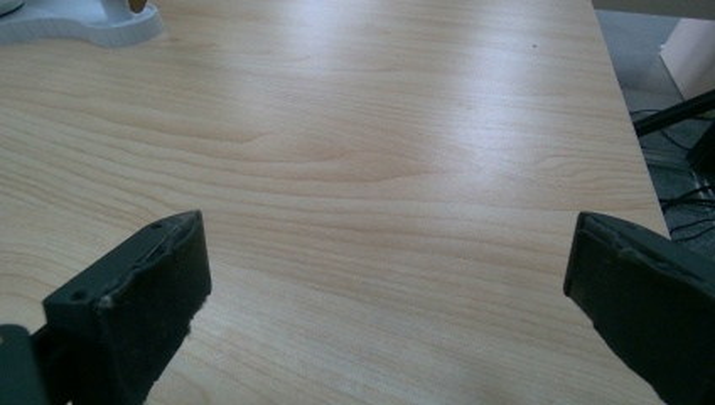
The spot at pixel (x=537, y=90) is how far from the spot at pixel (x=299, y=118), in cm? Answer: That's roughly 16 cm.
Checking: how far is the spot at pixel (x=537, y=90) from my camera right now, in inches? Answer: 9 in, roughly.
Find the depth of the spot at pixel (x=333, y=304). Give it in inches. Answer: 5 in or so.
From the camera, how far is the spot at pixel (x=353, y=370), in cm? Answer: 12 cm, roughly.
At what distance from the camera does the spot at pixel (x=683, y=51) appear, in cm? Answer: That's 155 cm.
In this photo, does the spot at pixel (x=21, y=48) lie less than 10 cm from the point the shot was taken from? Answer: No
